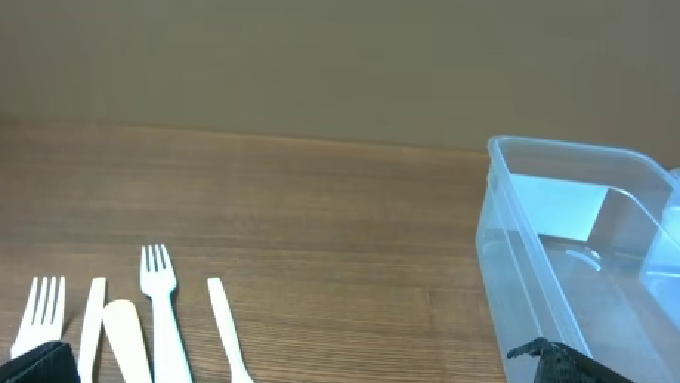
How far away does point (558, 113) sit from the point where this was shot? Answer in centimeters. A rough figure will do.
approx. 61 cm
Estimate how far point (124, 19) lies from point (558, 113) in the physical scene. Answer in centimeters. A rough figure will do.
approx. 53 cm
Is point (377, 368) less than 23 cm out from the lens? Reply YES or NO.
NO
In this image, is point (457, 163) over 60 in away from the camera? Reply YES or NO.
NO
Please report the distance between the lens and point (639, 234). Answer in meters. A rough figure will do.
approx. 0.42 m
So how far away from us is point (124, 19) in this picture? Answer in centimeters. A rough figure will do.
approx. 55 cm
